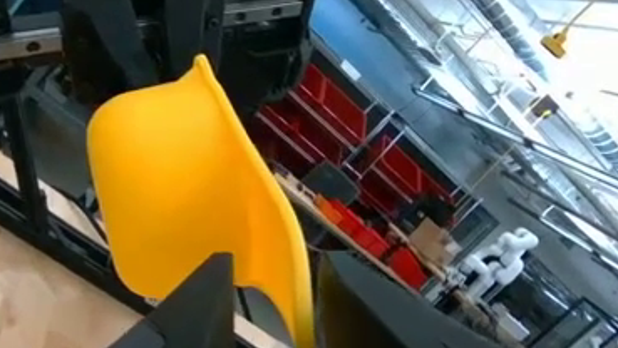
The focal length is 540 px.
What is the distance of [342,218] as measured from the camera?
351.3cm

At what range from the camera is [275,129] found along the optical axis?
4.35 metres

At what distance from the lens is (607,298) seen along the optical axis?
5216mm

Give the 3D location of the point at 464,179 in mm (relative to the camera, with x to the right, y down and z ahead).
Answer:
(1349, 53, 5111)

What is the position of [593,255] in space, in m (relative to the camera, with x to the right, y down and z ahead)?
(2.461, 0.716, 5.221)

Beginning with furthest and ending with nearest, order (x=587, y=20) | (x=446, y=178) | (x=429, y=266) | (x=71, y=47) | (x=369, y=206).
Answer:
(x=446, y=178)
(x=369, y=206)
(x=587, y=20)
(x=429, y=266)
(x=71, y=47)

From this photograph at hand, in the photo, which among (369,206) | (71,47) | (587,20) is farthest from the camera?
(369,206)

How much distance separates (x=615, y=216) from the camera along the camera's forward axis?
5.12 metres

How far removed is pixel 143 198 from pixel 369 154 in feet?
14.98

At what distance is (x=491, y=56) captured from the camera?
4.90m

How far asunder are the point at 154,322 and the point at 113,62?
164mm

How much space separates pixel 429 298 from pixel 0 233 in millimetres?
3459

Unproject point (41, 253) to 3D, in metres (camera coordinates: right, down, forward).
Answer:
(-0.332, 0.099, 0.632)

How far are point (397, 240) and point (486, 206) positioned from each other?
164.0cm

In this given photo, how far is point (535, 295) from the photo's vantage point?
5059mm

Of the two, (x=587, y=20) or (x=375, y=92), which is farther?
(x=375, y=92)

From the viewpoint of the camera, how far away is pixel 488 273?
351.7 cm

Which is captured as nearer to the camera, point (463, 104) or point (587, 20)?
point (587, 20)

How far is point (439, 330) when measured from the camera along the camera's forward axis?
0.245 feet

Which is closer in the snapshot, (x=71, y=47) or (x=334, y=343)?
(x=334, y=343)

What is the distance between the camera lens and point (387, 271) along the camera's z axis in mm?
3638

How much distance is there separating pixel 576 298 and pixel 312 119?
285.8 cm

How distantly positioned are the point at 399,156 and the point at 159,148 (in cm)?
474.2
